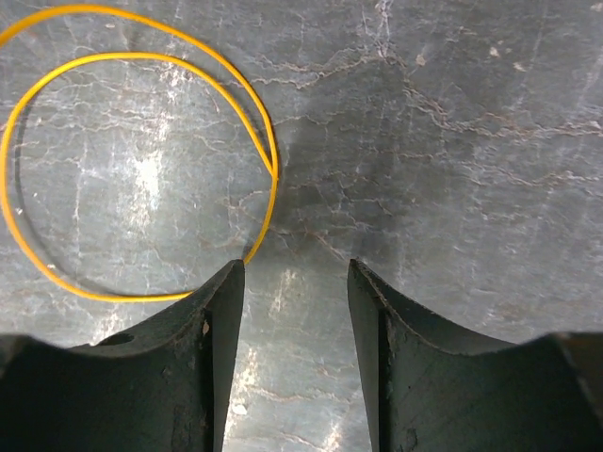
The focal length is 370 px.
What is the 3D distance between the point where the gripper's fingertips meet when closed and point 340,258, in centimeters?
2.1

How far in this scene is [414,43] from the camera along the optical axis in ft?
0.42

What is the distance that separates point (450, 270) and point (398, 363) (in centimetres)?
9.5

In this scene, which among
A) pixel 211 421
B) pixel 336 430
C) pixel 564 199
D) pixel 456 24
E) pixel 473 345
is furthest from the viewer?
pixel 336 430

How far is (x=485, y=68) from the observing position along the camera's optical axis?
13.0cm

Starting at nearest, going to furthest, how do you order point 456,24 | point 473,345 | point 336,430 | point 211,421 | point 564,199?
point 473,345 → point 211,421 → point 456,24 → point 564,199 → point 336,430

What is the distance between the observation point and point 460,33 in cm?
12.6

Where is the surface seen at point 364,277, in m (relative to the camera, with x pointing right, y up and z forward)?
(0.021, -0.017, 0.122)

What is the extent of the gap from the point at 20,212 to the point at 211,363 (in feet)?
0.38

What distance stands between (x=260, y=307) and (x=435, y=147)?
0.10 meters

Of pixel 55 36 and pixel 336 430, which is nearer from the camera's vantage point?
pixel 55 36

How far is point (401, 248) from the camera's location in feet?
0.51

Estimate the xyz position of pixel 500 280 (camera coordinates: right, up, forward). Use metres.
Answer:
(0.088, -0.024, 0.161)

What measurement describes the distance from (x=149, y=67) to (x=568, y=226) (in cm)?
17.6

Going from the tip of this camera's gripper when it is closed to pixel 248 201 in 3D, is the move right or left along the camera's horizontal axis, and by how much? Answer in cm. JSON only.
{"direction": "left", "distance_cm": 1.8}

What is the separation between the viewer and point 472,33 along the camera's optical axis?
12.6 cm

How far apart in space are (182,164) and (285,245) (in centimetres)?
5.2

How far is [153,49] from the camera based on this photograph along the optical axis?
0.13 m

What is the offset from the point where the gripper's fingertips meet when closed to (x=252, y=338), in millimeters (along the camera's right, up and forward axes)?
(-20, -34, 22)

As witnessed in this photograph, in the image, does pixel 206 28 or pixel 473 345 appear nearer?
pixel 473 345

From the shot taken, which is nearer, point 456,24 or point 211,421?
point 211,421

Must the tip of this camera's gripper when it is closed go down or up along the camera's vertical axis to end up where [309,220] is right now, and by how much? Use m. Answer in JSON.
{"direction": "up", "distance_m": 0.021}

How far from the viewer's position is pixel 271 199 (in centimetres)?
14.7

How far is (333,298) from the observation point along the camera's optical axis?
0.16 metres

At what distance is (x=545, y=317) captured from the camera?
16.8cm

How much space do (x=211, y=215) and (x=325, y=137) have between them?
55 mm

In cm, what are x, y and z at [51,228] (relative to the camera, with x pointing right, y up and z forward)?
(-10.3, -0.1, 15.1)
